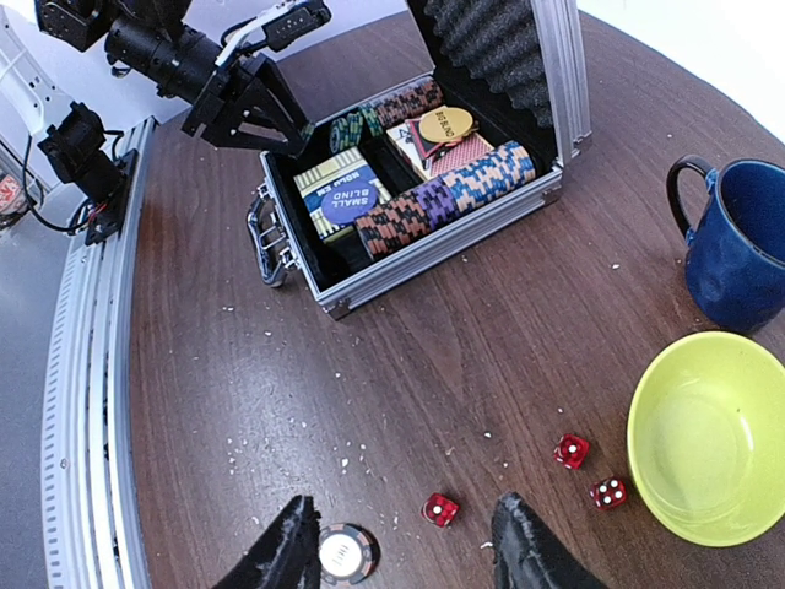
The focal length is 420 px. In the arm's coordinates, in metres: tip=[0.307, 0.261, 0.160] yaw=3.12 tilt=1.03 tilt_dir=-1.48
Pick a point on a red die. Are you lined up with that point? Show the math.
Red die: at (440, 508)
Where the gripper would land if lowered vertically: (455, 529)
Offset right in the image ≈ -0.006 m
Offset up in the image ≈ 0.013 m
Image right, in the arm's axes = (cos(yaw), sin(yaw)) = (cos(3.12), sin(3.12)) = (-1.000, 0.022)
Image up, in the arm's axes = (-sin(yaw), cos(yaw)) = (-0.022, -1.000)
Move = offset right × image right + offset up × image up = -0.006 × (-1.000, 0.022) + 0.013 × (-0.022, -1.000) = (0.006, -0.013) m
New position = tip + move = (0.307, 0.261) + (0.006, -0.013) = (0.313, 0.248) m
Length of the move = √(0.006² + (-0.013)²) = 0.014 m
Lined up (within 0.02 m)? 0.014 < 0.02, so yes
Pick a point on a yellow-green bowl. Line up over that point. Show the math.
Yellow-green bowl: at (712, 443)
Where the gripper would land if lowered vertically: (455, 529)
Offset right in the image ≈ 0.160 m
Offset up in the image ≈ 0.022 m
Image right, in the arm's axes = (cos(yaw), sin(yaw)) = (cos(3.12), sin(3.12)) = (-1.000, 0.022)
Image up, in the arm's axes = (-sin(yaw), cos(yaw)) = (-0.022, -1.000)
Move = offset right × image right + offset up × image up = 0.160 × (-1.000, 0.022) + 0.022 × (-0.022, -1.000) = (-0.160, -0.018) m
New position = tip + move = (0.307, 0.261) + (-0.160, -0.018) = (0.147, 0.243) m
Length of the move = √((-0.160)² + (-0.018)²) = 0.161 m
Lined up already (within 0.02 m)? 0.161 ≥ 0.02, so no
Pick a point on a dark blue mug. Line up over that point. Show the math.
Dark blue mug: at (742, 246)
Where the gripper would land if lowered vertically: (455, 529)
Offset right in the image ≈ 0.178 m
Offset up in the image ≈ 0.108 m
Image right, in the arm's axes = (cos(yaw), sin(yaw)) = (cos(3.12), sin(3.12)) = (-1.000, 0.022)
Image up, in the arm's axes = (-sin(yaw), cos(yaw)) = (-0.022, -1.000)
Move = offset right × image right + offset up × image up = 0.178 × (-1.000, 0.022) + 0.108 × (-0.022, -1.000) = (-0.180, -0.104) m
New position = tip + move = (0.307, 0.261) + (-0.180, -0.104) = (0.127, 0.157) m
Length of the move = √((-0.180)² + (-0.104)²) = 0.208 m
Lined up already (within 0.02 m)? 0.208 ≥ 0.02, so no
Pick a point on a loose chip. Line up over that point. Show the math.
Loose chip: at (346, 554)
Where the gripper would land if lowered vertically: (455, 529)
Offset right in the image ≈ -0.065 m
Offset up in the image ≈ -0.014 m
Image right, in the arm's axes = (cos(yaw), sin(yaw)) = (cos(3.12), sin(3.12)) = (-1.000, 0.022)
Image up, in the arm's axes = (-sin(yaw), cos(yaw)) = (-0.022, -1.000)
Move = offset right × image right + offset up × image up = -0.065 × (-1.000, 0.022) + (-0.014) × (-0.022, -1.000) = (0.065, 0.013) m
New position = tip + move = (0.307, 0.261) + (0.065, 0.013) = (0.372, 0.274) m
Length of the move = √(0.065² + 0.013²) = 0.066 m
Lined up already (within 0.02 m)? 0.066 ≥ 0.02, so no
